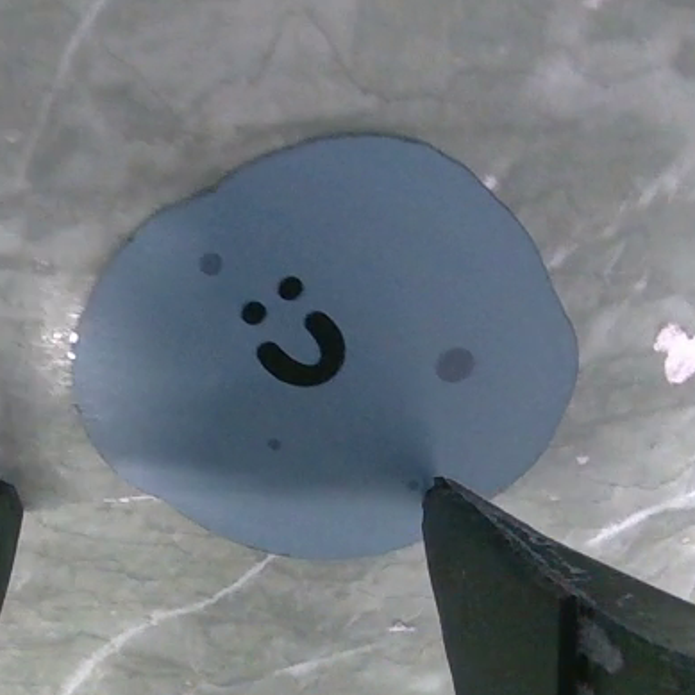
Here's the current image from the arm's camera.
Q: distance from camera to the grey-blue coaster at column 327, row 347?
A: approx. 13.8 cm
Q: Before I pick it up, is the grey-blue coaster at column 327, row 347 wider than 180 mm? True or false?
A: false
